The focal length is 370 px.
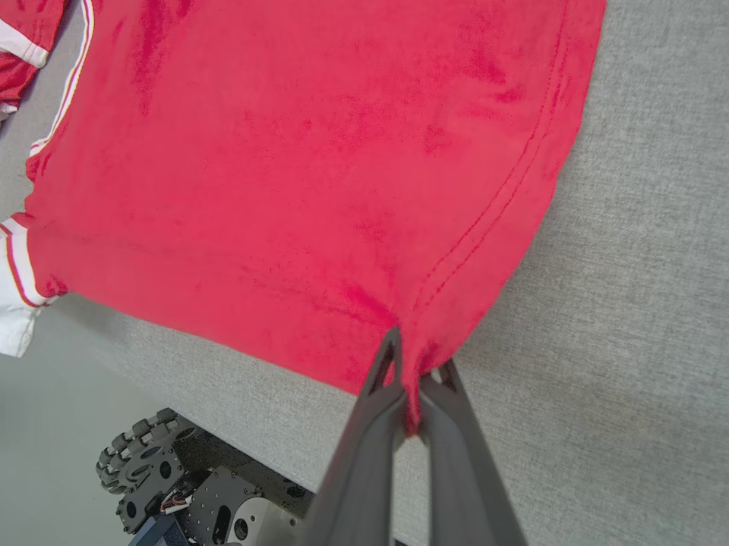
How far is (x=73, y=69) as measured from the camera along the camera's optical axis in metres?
0.35

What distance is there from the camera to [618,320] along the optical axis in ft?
0.45

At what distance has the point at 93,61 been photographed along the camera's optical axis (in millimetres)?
322

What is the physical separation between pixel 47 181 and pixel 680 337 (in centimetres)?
43.1

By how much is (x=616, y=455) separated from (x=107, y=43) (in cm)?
42.5

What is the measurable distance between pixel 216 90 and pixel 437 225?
0.576 ft

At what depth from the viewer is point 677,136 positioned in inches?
5.60

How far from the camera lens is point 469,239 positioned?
15.9 cm

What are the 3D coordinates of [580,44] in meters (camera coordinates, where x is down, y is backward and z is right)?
(-0.100, -0.159, 0.094)

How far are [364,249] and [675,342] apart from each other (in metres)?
0.14

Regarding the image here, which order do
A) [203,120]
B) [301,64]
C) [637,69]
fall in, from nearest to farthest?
1. [637,69]
2. [301,64]
3. [203,120]

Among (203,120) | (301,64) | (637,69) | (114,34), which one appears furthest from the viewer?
(114,34)

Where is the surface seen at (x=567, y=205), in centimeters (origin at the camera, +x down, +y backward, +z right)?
(-3.0, -15.6, 8.8)

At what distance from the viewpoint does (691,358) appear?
0.408 feet

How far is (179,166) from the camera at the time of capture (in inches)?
10.16

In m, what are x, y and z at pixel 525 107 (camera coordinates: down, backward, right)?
(-0.074, -0.164, 0.071)

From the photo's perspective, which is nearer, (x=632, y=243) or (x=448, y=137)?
(x=632, y=243)

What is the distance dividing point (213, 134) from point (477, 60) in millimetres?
163

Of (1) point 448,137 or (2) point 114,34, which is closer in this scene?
(1) point 448,137

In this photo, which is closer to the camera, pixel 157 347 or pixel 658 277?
pixel 658 277

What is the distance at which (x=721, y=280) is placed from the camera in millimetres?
125

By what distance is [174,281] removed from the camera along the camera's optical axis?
23.0cm

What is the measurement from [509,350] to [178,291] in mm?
184
